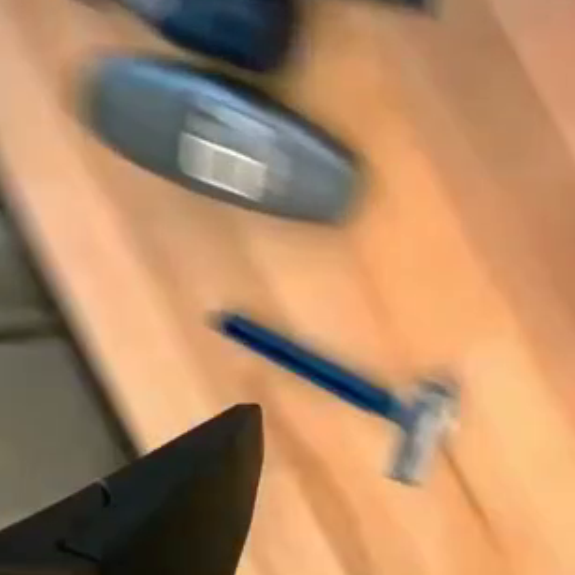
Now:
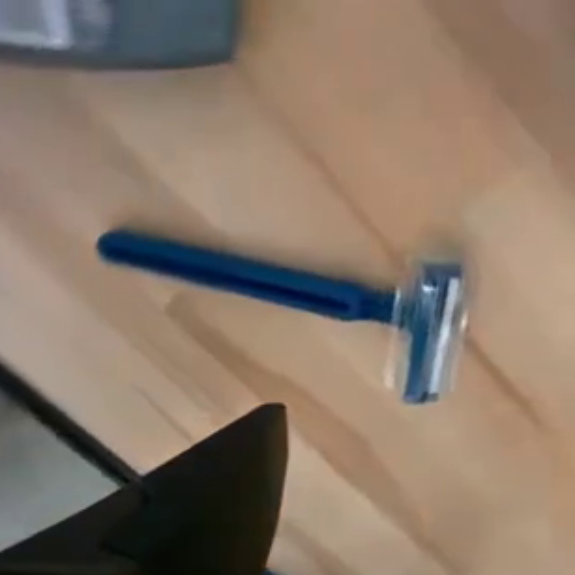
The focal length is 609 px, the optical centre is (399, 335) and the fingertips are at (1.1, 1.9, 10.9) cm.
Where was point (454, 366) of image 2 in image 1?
[432, 465]
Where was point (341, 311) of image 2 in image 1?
[360, 400]
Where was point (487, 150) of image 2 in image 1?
[483, 319]
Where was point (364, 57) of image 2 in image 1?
[419, 244]
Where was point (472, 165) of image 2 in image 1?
[472, 325]
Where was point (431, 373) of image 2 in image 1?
[410, 462]
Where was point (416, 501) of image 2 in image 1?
out of view
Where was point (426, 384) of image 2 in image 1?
[407, 471]
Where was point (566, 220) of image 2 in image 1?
[527, 376]
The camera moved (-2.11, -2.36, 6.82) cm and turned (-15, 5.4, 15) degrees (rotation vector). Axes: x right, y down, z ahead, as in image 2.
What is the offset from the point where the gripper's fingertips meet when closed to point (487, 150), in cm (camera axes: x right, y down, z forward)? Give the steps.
Same point in image 1: (483, 319)
Lens distortion: small
Without the rotation = (483, 319) rotated by (15, -5.4, -15) degrees = (399, 142)
Shift in x = 399 - 487 = -88 px
Pixels from centre = 399 - 399 = 0 px
Depth = (focal length × move right - pixels from centre × move ahead) / shift = (609 × (-2.11) - 0 × 6.82) / (-88) = (-1284.99 - 0) / (-88) = -1284.99 / (-88) = 14.6 cm
Right of the camera = (x - centre x) × depth / focal length = (487 - 399) × 14.6 / 609 = 2.1 cm
Down from the camera = (y - centre y) × depth / focal length = (150 - 335) × 14.6 / 609 = -4.4 cm
From the fingertips = (right, down, depth) - fingertips = (2.1, -4.4, 14.6) - (1.1, 1.9, 10.9) = (1.0, -6.3, 3.7) cm
If I closed now, would that point be between the fingertips? no
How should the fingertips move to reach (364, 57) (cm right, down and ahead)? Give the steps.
Same point in image 1: (419, 244)
Lens distortion: small
Without the rotation = (419, 244) rotated by (15, -5.4, -15) degrees = (313, 77)
Shift in x = 313 - 364 = -51 px
Pixels from centre = 313 - 399 = -86 px
Depth = (focal length × move right - pixels from centre × move ahead) / shift = (609 × (-2.11) - (-86) × 6.82) / (-51) = (-1284.99 - (-586.52)) / (-51) = -698.47 / (-51) = 13.7 cm
Right of the camera = (x - centre x) × depth / focal length = (364 - 399) × 13.7 / 609 = -0.8 cm
Down from the camera = (y - centre y) × depth / focal length = (57 - 335) × 13.7 / 609 = -6.3 cm
From the fingertips = (right, down, depth) - fingertips = (-0.8, -6.3, 13.7) - (1.1, 1.9, 10.9) = (-1.9, -8.2, 2.8) cm
If I closed now, would that point be between the fingertips? no
